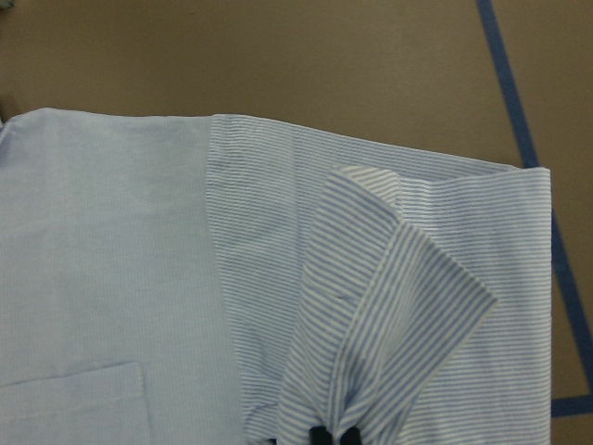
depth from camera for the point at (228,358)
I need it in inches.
Seen from the camera, the point at (228,358) lies at a depth of 11.1 inches.
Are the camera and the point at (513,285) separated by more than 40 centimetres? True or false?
false
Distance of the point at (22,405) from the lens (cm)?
The camera sees the point at (22,405) at a depth of 29.8 centimetres.
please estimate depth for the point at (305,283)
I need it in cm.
In camera coordinates, the point at (305,283) has a depth of 18.1 centimetres.
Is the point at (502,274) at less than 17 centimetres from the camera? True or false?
false
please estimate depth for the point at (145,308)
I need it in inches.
The distance from the camera to the point at (145,308) is 11.8 inches.
